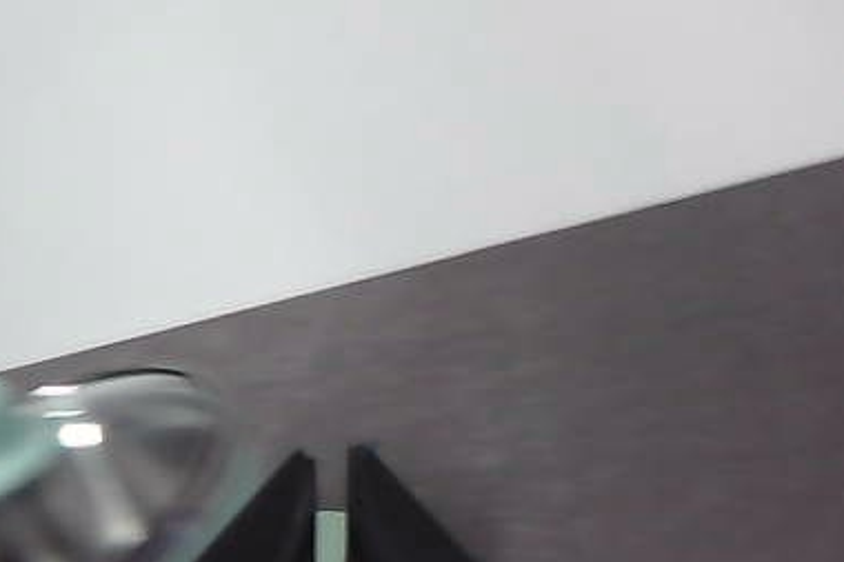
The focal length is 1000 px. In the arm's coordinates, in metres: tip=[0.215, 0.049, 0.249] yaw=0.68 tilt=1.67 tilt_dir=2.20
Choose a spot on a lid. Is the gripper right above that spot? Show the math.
Lid: pixel (32, 525)
Where the gripper would land: below the image
Error right in the image ≈ -0.135 m
Error up in the image ≈ 0.188 m
Image right, in the arm's axes = (cos(yaw), sin(yaw)) = (cos(0.68), sin(0.68)) = (0.778, 0.629)
Image up, in the arm's axes = (-sin(yaw), cos(yaw)) = (-0.629, 0.778)
Move = error right × image right + error up × image up = -0.135 × (0.778, 0.629) + 0.188 × (-0.629, 0.778) = (-0.223, 0.061) m
Goal = tip + move = (0.215, 0.049) + (-0.223, 0.061) = (-0.008, 0.110) m
Length of the move = √((-0.223)² + 0.061²) = 0.231 m
Lined up (within 0.02 m)? 0.231 ≥ 0.02, so no
